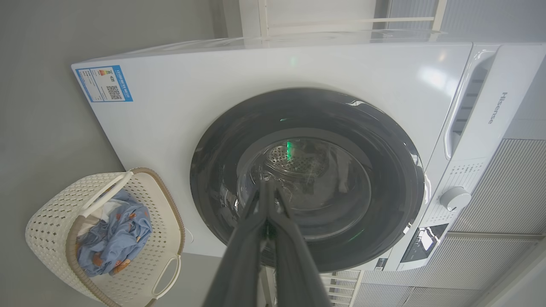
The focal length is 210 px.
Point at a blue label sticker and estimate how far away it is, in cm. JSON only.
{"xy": [105, 86], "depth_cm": 37.0}
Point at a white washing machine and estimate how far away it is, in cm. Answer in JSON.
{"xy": [364, 118], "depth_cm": 32.3}
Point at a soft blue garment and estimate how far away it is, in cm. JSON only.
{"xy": [111, 238], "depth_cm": 37.1}
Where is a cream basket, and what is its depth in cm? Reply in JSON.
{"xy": [126, 289], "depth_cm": 43.6}
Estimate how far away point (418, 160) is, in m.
0.347
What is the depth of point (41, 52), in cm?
32.6
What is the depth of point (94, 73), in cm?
36.1
